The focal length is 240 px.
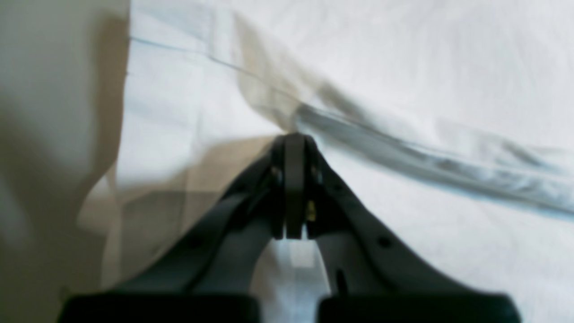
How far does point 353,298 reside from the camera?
0.133ft

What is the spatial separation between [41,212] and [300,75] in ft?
0.550

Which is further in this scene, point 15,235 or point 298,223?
point 15,235

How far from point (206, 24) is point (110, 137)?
0.081 meters

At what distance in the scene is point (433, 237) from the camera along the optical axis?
0.430ft

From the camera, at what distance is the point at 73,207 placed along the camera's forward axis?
0.444 feet

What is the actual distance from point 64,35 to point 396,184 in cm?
20.5

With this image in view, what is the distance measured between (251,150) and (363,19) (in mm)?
100

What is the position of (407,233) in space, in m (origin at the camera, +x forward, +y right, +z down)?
(0.130, 0.062, 0.037)

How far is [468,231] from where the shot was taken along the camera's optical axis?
0.131 metres

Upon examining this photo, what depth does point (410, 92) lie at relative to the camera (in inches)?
5.61

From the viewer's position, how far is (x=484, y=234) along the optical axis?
0.131m

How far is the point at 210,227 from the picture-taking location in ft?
0.221

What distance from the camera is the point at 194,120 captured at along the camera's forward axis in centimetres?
12.6

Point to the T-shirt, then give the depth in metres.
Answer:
[426,90], 0.143 metres

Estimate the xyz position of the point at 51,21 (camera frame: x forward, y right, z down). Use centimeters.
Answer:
(13.7, -13.8, -8.2)
